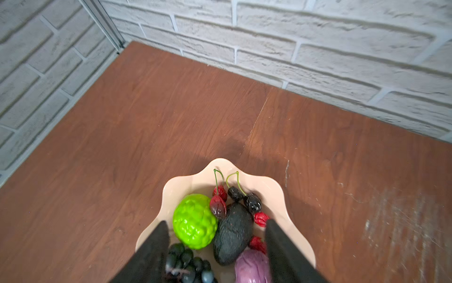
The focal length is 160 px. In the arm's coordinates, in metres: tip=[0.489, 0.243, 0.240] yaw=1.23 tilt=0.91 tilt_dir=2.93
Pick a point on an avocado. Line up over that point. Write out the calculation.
Avocado: at (232, 235)
Going straight down, the gripper lands at: (233, 220)
Gap right in the picture ≈ -0.002 m
Gap up in the picture ≈ -0.020 m
Picture right, in the arm's axes = (cos(yaw), sin(yaw)) = (cos(1.23), sin(1.23)) = (0.334, 0.942)
Picture up, in the arm's axes = (-sin(yaw), cos(yaw)) = (-0.942, 0.334)
Move = gap right × picture right + gap up × picture up = -0.002 × (0.334, 0.942) + (-0.020) × (-0.942, 0.334) = (0.018, -0.009) m
Target = tip + move = (0.489, 0.243) + (0.018, -0.009) = (0.507, 0.234) m
Length of the move = √(0.018² + (-0.009)²) = 0.02012 m
Already lined up (within 0.02 m)? 0.02012 ≥ 0.02, so no
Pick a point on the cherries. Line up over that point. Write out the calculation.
Cherries: at (253, 202)
Going straight down, the gripper lands at: (233, 220)
Gap right in the picture ≈ 0.033 m
Gap up in the picture ≈ 0.024 m
Picture right, in the arm's axes = (cos(yaw), sin(yaw)) = (cos(1.23), sin(1.23)) = (0.334, 0.942)
Picture up, in the arm's axes = (-sin(yaw), cos(yaw)) = (-0.942, 0.334)
Move = gap right × picture right + gap up × picture up = 0.033 × (0.334, 0.942) + 0.024 × (-0.942, 0.334) = (-0.012, 0.039) m
Target = tip + move = (0.489, 0.243) + (-0.012, 0.039) = (0.477, 0.282) m
Length of the move = √((-0.012)² + 0.039²) = 0.041 m
Already lined up (within 0.02 m)? 0.041 ≥ 0.02, so no
